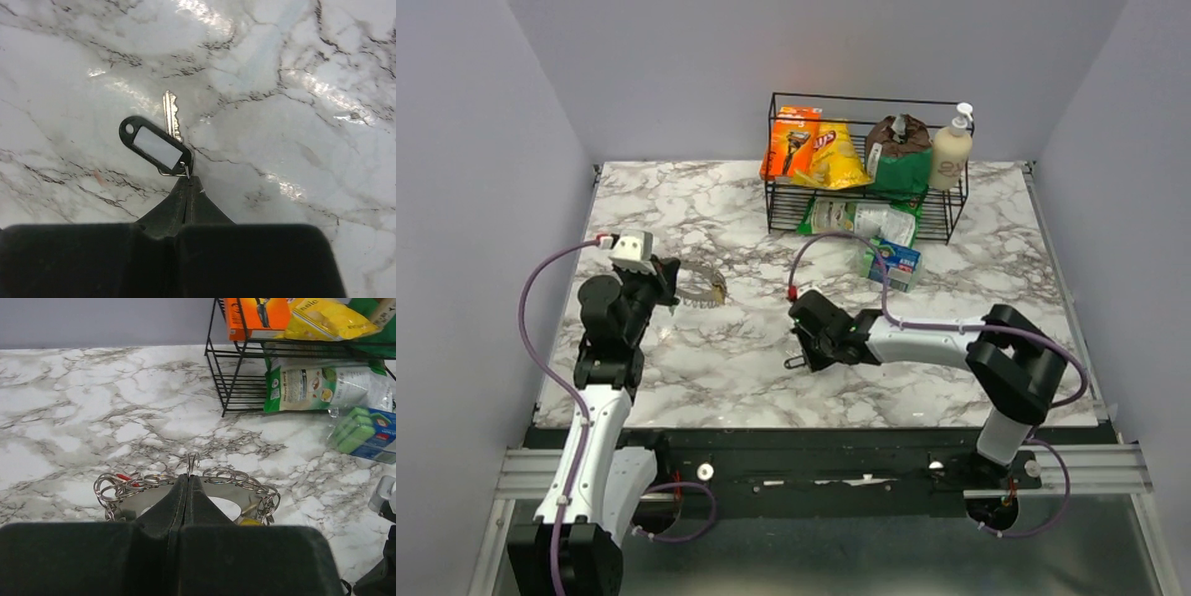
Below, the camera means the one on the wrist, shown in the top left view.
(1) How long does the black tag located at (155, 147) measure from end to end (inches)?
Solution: Approximately 2.1 in.
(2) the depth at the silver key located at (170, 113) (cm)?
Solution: Close to 14.5 cm.
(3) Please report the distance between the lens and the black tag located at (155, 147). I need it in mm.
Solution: The black tag located at (155, 147) sits about 151 mm away.
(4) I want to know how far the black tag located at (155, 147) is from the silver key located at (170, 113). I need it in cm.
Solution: About 2.3 cm, straight-line.
